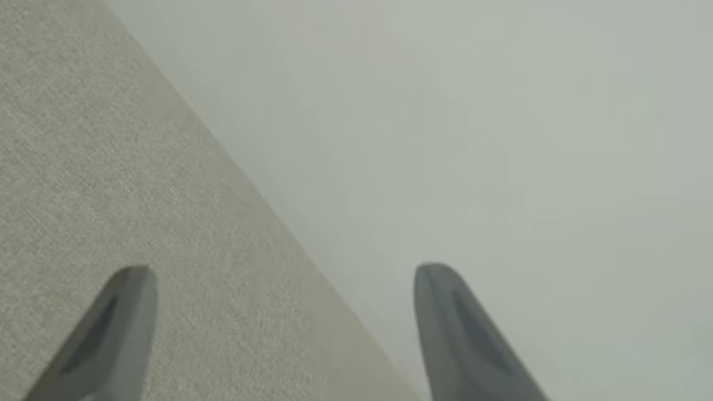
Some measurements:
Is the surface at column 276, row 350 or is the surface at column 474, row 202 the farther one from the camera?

The surface at column 474, row 202 is further.

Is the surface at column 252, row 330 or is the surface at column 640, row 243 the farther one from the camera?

The surface at column 640, row 243 is further.

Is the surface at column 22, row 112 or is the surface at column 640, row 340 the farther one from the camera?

The surface at column 640, row 340 is further.

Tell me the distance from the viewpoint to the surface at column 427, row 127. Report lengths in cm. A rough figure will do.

66 cm.

